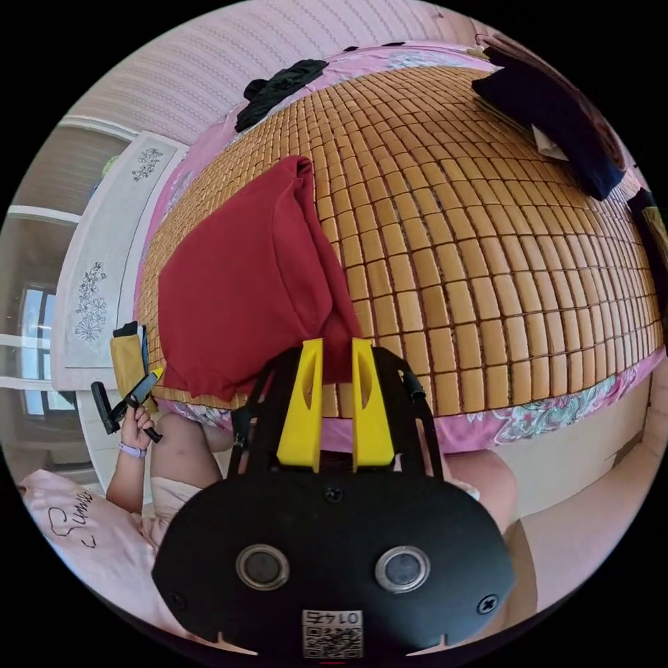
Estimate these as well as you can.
The depth at point x=395, y=284 is 177 mm.
A string stretched from point x=188, y=487 to point x=395, y=284 would measure 543 mm.
Measured in 3D, the distance from point x=197, y=208 to point x=476, y=394 is 754 mm.
The z-distance from the camera to point x=340, y=236 is 207 mm.
Point x=469, y=270 lies at a distance from point x=484, y=391 of about 108 mm.
